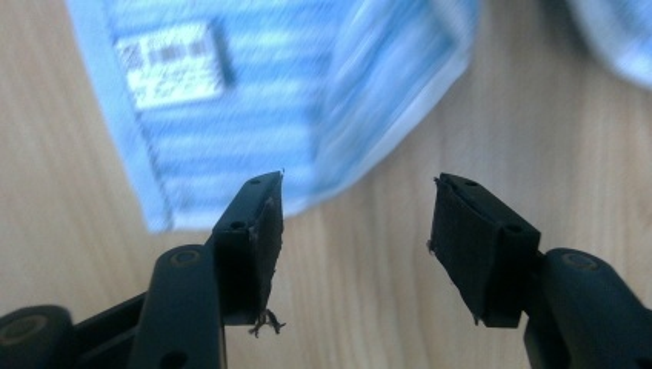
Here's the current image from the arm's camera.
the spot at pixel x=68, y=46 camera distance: 13.1 cm
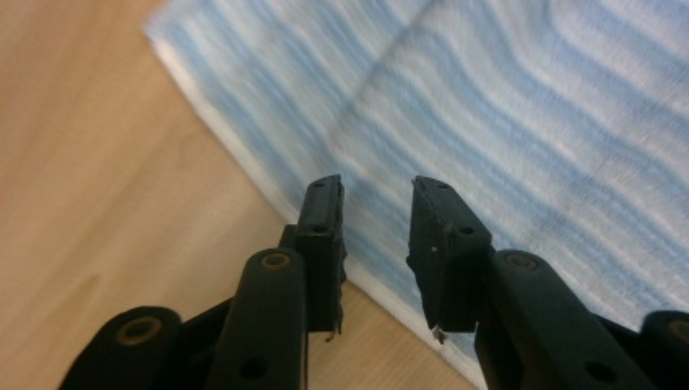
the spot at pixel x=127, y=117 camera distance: 16.3 cm
